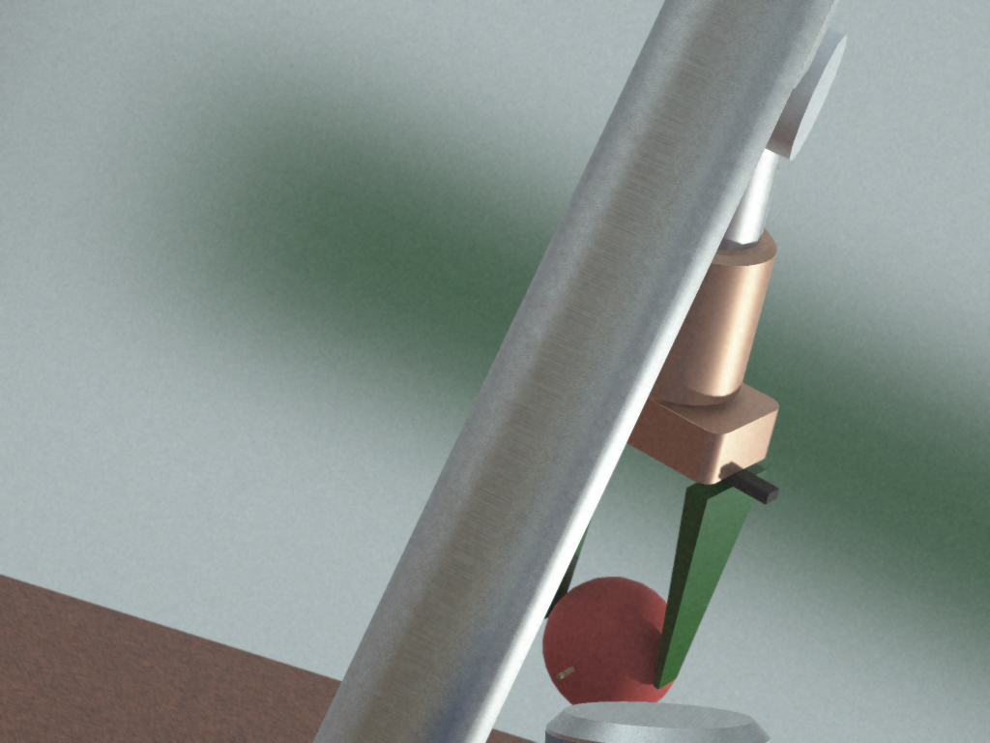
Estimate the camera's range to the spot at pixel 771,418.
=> about 1.042 meters
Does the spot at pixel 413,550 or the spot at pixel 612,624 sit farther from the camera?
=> the spot at pixel 612,624
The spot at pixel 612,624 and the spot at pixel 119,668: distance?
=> about 3.795 meters
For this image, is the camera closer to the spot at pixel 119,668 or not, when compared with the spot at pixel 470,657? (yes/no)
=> no
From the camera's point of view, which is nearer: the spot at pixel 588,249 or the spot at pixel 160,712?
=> the spot at pixel 588,249
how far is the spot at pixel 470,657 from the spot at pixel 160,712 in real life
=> about 4.067 meters
